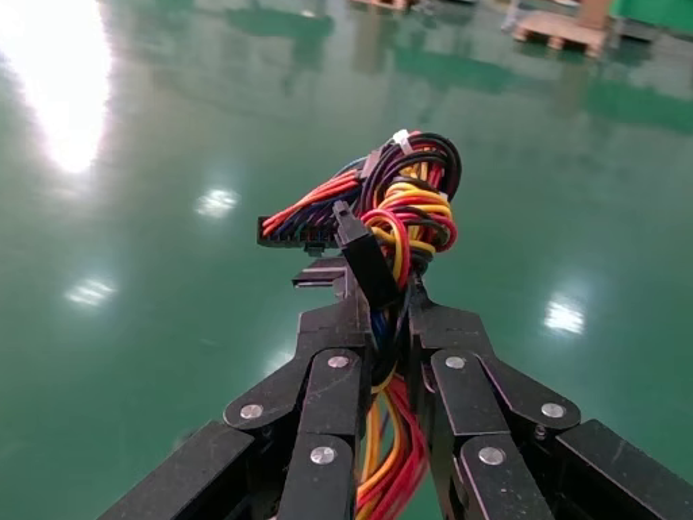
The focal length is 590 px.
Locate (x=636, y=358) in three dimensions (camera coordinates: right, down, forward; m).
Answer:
(0.950, 0.324, 1.916)

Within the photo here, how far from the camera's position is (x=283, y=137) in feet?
9.85

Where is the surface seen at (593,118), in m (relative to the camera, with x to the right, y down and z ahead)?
(1.583, -0.907, 3.805)

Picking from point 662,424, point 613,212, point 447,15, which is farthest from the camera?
point 447,15

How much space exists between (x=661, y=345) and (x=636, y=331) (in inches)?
3.43

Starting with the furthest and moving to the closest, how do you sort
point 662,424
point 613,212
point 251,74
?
point 251,74
point 613,212
point 662,424

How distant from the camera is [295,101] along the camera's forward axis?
3.40 m

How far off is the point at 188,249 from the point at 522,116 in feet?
7.92

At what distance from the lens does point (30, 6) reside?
164.92 inches

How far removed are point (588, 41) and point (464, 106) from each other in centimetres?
220.6

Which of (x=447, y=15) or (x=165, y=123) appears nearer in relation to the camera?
(x=165, y=123)

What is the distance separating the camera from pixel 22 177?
2.36 meters

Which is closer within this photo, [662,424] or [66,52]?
[662,424]

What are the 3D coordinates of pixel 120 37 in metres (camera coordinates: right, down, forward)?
(-1.498, -1.478, 3.936)

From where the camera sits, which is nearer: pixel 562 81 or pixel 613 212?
pixel 613 212

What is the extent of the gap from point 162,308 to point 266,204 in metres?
0.76

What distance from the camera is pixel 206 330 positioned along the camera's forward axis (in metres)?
1.77

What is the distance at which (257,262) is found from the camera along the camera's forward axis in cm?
209.5

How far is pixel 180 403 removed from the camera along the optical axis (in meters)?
1.52

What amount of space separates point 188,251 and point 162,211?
29.8 cm

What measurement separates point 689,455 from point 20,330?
190.9 centimetres

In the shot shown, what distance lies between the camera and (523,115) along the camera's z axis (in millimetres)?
3667

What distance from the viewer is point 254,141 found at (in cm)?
292.2
